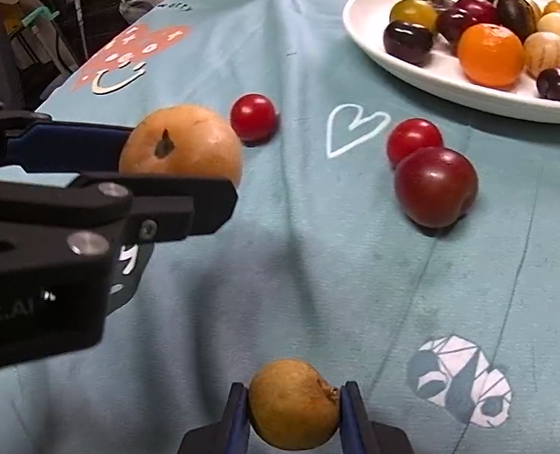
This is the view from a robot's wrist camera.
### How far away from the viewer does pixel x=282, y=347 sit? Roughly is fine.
17 cm

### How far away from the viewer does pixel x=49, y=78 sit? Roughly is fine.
225 cm

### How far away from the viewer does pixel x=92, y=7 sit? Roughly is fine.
140 cm

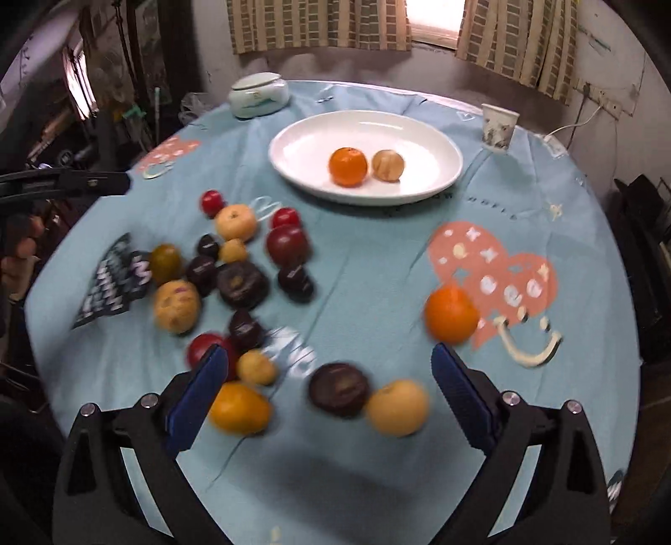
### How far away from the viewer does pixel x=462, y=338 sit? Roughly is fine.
17 cm

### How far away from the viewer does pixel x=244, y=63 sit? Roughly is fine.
101 cm

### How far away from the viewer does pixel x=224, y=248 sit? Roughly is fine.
23 cm

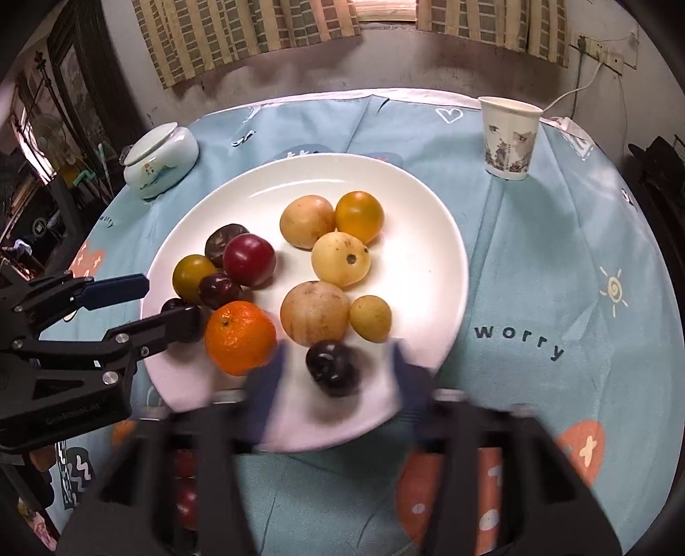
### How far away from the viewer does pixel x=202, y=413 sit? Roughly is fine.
7 cm

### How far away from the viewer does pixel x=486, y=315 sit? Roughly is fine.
16 cm

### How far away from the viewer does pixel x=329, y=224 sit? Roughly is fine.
19 cm

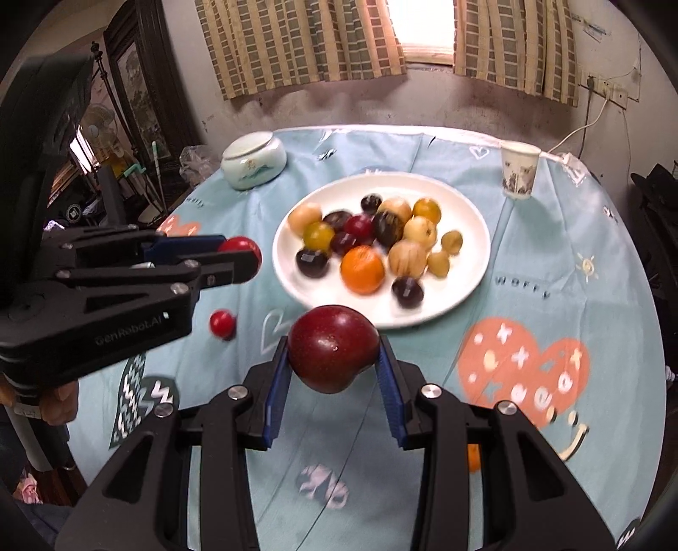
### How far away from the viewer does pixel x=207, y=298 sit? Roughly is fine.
32 cm

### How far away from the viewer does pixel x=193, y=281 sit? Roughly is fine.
9 cm

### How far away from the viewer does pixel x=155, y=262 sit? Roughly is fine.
12 cm

